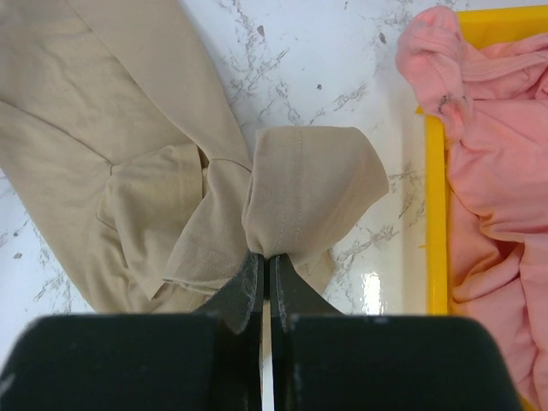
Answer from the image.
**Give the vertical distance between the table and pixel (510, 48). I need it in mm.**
43 millimetres

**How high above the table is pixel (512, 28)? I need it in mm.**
50 millimetres

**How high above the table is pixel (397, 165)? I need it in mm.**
0 millimetres

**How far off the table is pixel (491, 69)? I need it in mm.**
43 millimetres

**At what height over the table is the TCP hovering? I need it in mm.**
172 millimetres

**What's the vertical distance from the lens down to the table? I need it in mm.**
319 millimetres

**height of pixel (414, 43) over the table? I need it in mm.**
87 millimetres

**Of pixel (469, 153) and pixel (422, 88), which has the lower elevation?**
pixel (469, 153)

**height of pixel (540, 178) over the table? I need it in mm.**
28 millimetres

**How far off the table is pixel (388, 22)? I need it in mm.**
0 millimetres

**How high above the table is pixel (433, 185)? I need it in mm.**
59 millimetres

